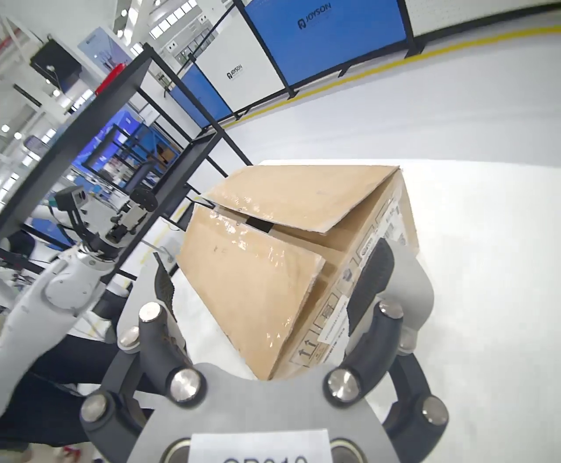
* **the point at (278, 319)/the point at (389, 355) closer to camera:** the point at (389, 355)
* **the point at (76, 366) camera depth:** 0.60 m
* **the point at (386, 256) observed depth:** 0.09 m
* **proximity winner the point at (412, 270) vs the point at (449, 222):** the point at (412, 270)
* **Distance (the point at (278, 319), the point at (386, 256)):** 0.14 m
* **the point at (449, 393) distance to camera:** 0.21 m
